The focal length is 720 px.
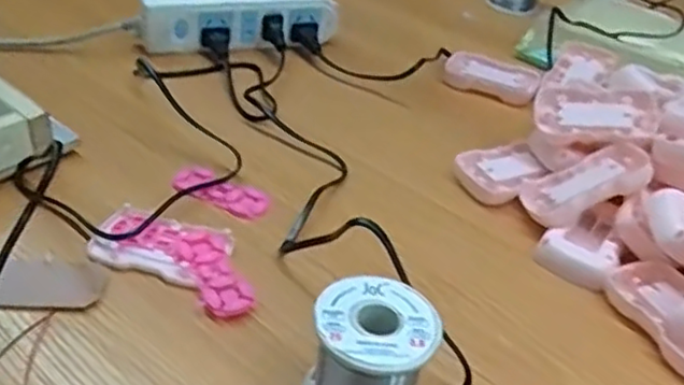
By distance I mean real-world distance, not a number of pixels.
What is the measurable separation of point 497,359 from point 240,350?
5.95 inches

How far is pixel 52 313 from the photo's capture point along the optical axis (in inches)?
16.35

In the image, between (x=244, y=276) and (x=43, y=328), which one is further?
(x=244, y=276)

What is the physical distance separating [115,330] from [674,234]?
13.78 inches

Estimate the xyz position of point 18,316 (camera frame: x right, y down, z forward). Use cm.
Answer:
(-18.8, 7.2, 41.1)

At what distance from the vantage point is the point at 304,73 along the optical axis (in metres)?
0.681

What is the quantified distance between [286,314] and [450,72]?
0.354 meters

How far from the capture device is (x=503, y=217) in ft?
1.780

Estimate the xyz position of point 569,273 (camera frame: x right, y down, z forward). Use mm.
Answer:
(154, 55, 489)

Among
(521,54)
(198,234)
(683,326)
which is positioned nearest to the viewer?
(683,326)

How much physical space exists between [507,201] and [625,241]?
0.294ft

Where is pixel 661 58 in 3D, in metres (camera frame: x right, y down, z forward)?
(0.317, -0.132, 0.728)

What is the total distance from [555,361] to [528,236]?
0.122 m

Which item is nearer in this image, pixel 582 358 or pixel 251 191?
pixel 582 358

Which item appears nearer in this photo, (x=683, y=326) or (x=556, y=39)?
(x=683, y=326)

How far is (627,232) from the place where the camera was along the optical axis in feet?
1.649

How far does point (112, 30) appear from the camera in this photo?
694 mm

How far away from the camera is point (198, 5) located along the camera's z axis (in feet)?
2.251

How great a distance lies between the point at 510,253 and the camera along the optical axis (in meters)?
0.508

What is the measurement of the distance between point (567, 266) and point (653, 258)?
0.195 ft

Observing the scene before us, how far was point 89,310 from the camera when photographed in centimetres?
42.2

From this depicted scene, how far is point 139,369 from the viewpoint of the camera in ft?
1.279

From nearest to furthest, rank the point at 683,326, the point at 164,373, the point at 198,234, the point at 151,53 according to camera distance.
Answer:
1. the point at 164,373
2. the point at 683,326
3. the point at 198,234
4. the point at 151,53
